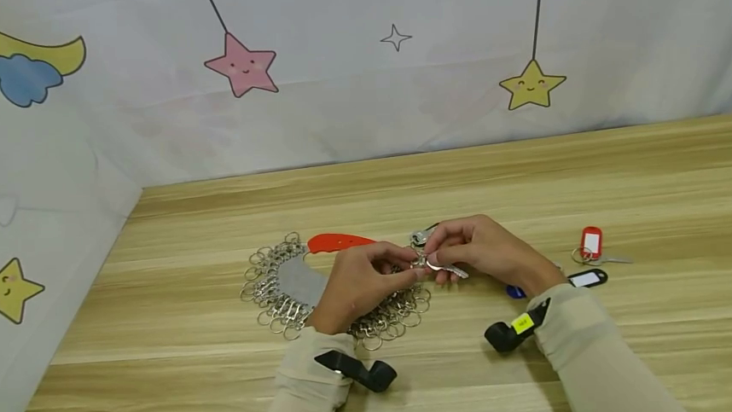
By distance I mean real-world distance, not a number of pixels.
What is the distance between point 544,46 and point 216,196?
56.0 cm

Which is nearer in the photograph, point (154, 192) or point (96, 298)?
point (96, 298)

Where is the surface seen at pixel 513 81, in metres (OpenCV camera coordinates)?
(0.214, -0.199, 0.609)

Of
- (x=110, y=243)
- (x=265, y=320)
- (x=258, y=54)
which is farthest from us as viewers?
(x=110, y=243)

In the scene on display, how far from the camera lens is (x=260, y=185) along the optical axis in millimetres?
710

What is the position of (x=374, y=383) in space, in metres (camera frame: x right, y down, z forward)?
(0.008, 0.191, 0.399)

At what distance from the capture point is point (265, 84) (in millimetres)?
614

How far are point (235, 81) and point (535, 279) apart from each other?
1.631ft

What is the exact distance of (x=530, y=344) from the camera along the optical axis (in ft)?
1.460

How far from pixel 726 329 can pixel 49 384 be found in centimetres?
77.1

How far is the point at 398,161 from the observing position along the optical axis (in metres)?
0.698

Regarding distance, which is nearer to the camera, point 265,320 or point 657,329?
point 657,329

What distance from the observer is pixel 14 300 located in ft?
1.663

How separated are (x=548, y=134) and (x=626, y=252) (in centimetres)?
27.0

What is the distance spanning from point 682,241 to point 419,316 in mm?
326

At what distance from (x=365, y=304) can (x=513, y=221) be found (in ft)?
0.801

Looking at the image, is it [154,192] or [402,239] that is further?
[154,192]

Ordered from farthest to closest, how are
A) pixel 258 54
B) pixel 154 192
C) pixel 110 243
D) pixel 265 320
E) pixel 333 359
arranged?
pixel 154 192
pixel 110 243
pixel 258 54
pixel 265 320
pixel 333 359

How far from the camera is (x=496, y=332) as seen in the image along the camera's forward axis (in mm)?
424

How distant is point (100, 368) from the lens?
517 millimetres

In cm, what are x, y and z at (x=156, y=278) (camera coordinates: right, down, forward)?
(-30.2, 11.7, 60.2)

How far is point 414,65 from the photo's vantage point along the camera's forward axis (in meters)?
0.591

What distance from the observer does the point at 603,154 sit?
620mm
